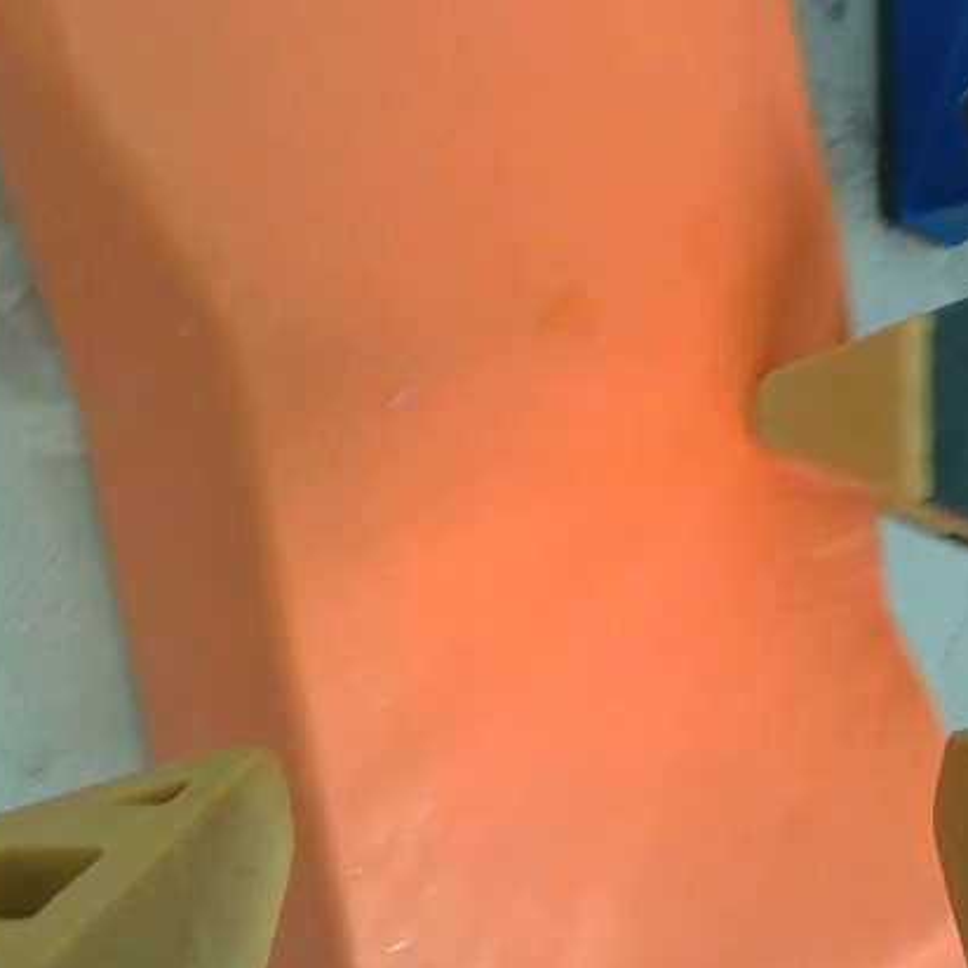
In the robot's wrist image, does the tool tip move up or down to aim at the orange paper at x=426, y=219?
(1) down
(2) up
Answer: (2) up
how much further forward from the fingertips to the orange paper at x=426, y=219
(1) 0.3 inches
(2) 2.7 inches
(3) 1.3 inches
(4) 0.6 inches
Answer: (2) 2.7 inches
what's the side-to-side gap from the fingers to the orange paper at x=426, y=219
(1) 1.1 inches to the right
(2) 1.1 inches to the left
Answer: (2) 1.1 inches to the left
